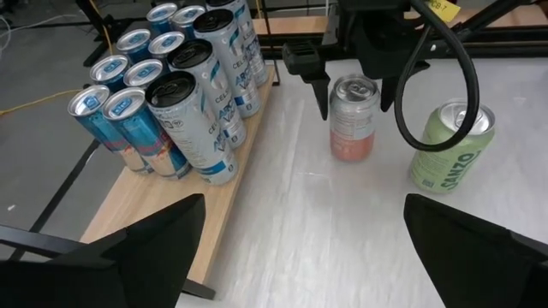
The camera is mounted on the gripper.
Give me the range from the camera to the point at (312, 145). (Unit: centimetres)
Answer:
About 45.4 centimeters
Find the distance between the point at (342, 80) and the point at (160, 107). (Unit: centimetres)
Answer:
About 22.0 centimeters
For this image, determine the depth of the point at (259, 287). (Unit: centimetres)
Answer:
About 34.1 centimeters
Where along the depth axis is the point at (342, 80), counting from the camera? (Unit: centimetres)
Answer:
About 35.2 centimeters
Nearer to camera: the point at (482, 114), or the point at (71, 80)?
Answer:
The point at (482, 114)
Distance of the point at (312, 145) relative to the point at (395, 29)? (Unit: centimetres)
Answer:
About 23.2 centimeters
How far from the point at (259, 287) is the point at (482, 114)? (Unit: centimetres)
Answer:
About 31.9 centimeters
The point at (160, 107): more than 50 centimeters from the lens or not? Write 1 for yes and 0 for no.
Answer:
0
